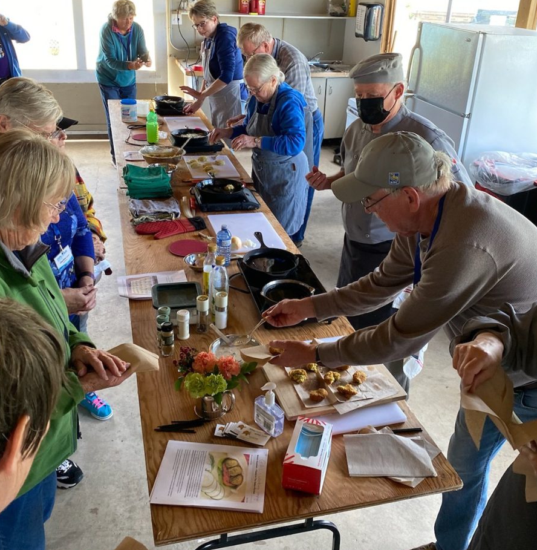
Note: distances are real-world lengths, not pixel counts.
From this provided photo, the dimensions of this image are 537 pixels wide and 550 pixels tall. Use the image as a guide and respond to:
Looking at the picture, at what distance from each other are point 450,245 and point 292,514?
850 millimetres

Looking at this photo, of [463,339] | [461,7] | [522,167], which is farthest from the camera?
[461,7]

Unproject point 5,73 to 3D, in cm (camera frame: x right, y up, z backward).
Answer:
(-239, 183, -527)

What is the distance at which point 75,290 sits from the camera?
2410mm

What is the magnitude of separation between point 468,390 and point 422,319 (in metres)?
0.35

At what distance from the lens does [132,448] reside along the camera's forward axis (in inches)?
112

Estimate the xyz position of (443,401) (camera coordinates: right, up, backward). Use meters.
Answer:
(0.99, -0.71, -3.23)

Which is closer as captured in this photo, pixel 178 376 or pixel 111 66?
pixel 178 376

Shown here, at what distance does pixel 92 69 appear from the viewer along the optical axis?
7.31m

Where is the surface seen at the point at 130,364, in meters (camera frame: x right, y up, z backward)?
(-0.41, -0.26, -1.70)

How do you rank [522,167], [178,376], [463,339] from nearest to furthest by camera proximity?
[463,339] < [178,376] < [522,167]

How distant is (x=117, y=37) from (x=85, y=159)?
1.54 metres

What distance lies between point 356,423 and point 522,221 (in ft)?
2.62

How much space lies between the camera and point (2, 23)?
517 centimetres

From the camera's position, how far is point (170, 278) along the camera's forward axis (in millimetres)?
2534

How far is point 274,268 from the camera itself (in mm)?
2473

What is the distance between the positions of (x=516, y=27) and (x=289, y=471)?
4152mm

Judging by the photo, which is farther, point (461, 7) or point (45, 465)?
point (461, 7)

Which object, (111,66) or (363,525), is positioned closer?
(363,525)

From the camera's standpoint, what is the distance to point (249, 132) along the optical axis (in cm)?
382

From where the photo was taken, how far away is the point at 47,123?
8.05 ft

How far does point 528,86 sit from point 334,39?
13.2 ft

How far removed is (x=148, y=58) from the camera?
603 cm
